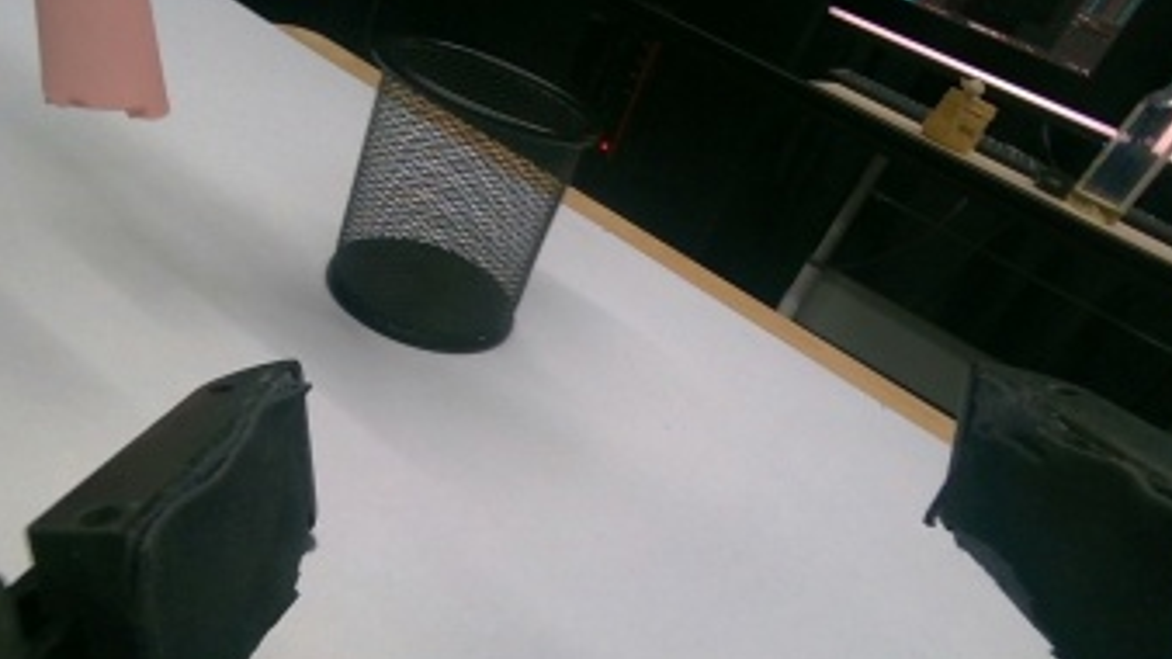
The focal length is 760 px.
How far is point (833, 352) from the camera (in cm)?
52.8
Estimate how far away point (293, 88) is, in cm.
49.8
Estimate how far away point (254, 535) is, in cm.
7.6
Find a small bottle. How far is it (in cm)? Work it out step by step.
Position in the image: (1145, 143)
Edge pixels: (1127, 116), (1171, 150)
Apparent span = √((1171 - 1127)² + (150 - 116)²) = 56 px
Actual span ≈ 7.7 cm
Distance from the camera = focal length · actual span / apparent span = 760 · 7.7 / 56 = 104.5 cm
